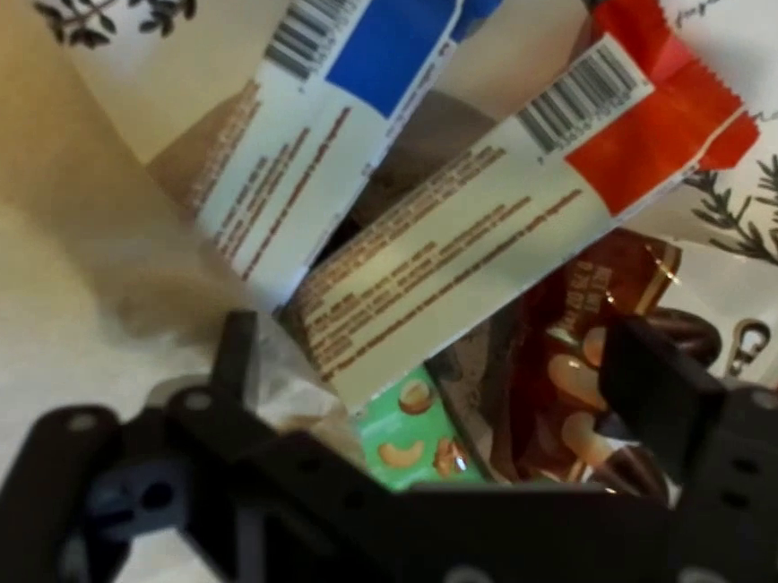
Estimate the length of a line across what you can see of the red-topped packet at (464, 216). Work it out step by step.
True size ≈ 10.8 cm
Opposite edges: (299, 324), (700, 63)
Apparent size = sqrt((700 - 299)^2 + (324 - 63)^2) = 478 px
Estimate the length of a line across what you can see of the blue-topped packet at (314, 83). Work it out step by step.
True size ≈ 3.4 cm
Opposite edges: (267, 49), (392, 138)
Apparent size = sqrt((392 - 267)^2 + (138 - 49)^2) = 153 px
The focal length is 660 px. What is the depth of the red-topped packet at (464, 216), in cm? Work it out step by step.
Depth = focal length * true size / apparent size = 660 * 10.8 / 478 = 14.9 cm
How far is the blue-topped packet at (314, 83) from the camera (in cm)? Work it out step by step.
Depth = focal length * true size / apparent size = 660 * 3.4 / 153 = 14.7 cm
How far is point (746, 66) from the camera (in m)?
0.15
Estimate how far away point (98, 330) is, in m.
0.15
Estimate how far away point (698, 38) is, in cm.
15.4
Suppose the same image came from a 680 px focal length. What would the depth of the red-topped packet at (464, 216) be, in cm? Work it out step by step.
Depth = focal length * true size / apparent size = 680 * 10.8 / 478 = 15.4 cm
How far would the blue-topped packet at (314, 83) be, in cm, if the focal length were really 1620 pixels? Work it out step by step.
Depth = focal length * true size / apparent size = 1620 * 3.4 / 153 = 36.0 cm
